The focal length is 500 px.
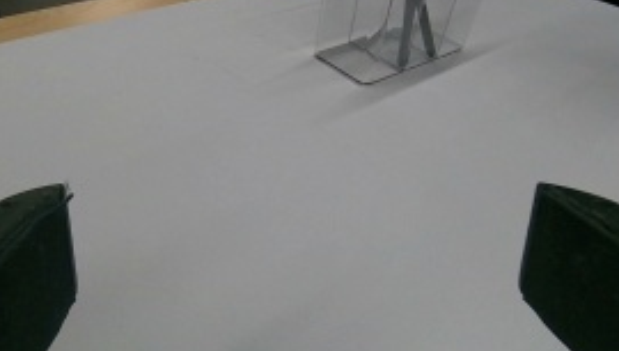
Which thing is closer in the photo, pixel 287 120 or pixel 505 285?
pixel 505 285

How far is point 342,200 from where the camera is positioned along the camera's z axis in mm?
278

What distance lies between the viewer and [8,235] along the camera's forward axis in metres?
0.067

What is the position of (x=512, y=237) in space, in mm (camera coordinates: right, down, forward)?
(104, 32, 275)

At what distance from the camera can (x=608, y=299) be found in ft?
0.272

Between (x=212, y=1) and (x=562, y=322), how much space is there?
1.447 feet

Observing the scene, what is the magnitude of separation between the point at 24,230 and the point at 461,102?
1.140ft

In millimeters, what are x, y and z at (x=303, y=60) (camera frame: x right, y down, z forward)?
(-6, -91, 397)

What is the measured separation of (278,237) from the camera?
0.250 m

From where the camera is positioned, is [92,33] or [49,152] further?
[92,33]

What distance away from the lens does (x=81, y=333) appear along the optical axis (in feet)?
0.636

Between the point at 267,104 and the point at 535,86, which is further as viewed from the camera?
the point at 535,86

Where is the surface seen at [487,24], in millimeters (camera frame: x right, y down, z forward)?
(165, -143, 493)

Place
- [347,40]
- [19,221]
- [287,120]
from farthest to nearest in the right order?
[347,40] → [287,120] → [19,221]

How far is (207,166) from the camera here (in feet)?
0.932

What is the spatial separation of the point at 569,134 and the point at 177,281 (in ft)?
0.931

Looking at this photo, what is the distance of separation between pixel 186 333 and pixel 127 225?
0.228ft

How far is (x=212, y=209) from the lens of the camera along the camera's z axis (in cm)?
25.8

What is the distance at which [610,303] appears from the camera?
0.270 ft

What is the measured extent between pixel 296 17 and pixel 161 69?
0.155m

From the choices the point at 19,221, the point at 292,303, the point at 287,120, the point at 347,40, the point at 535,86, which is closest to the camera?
the point at 19,221

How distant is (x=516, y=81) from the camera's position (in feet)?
1.348

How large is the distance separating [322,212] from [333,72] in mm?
155
